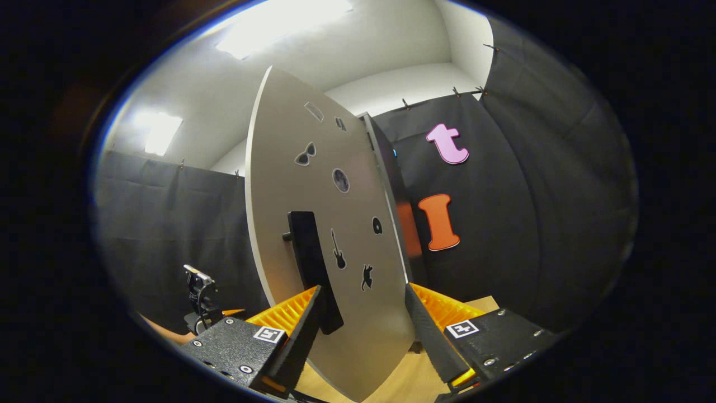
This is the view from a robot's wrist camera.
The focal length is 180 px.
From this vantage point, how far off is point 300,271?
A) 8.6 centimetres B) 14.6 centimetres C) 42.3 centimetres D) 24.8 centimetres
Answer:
B
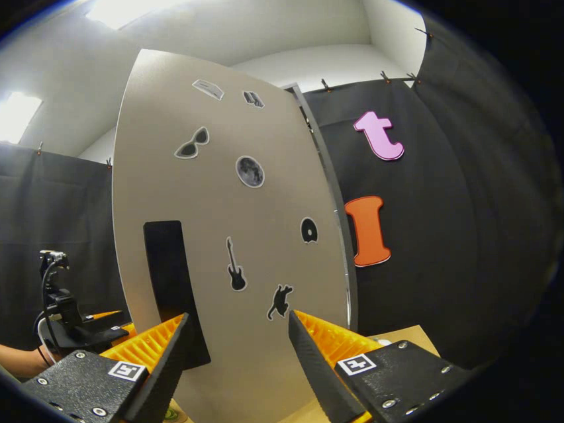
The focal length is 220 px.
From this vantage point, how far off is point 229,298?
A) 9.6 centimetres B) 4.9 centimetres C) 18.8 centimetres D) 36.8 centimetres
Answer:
C
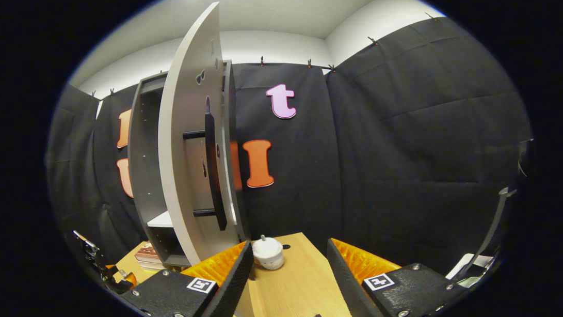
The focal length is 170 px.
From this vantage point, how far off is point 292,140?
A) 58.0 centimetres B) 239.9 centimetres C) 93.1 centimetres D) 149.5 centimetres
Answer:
C
